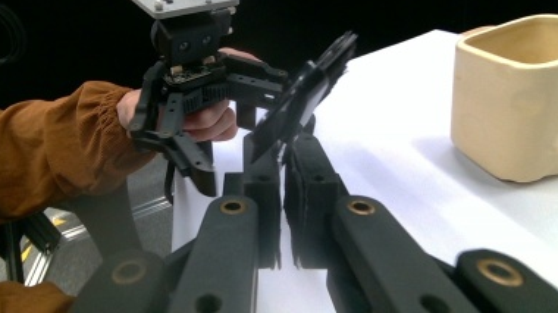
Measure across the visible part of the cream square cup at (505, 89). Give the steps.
Real span: about 13.2 cm
Edge pixels: (505, 24), (505, 180)
Span in pixels = 180 - 24 = 156 px
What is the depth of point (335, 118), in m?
0.428
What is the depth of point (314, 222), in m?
0.080
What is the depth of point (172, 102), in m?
0.230
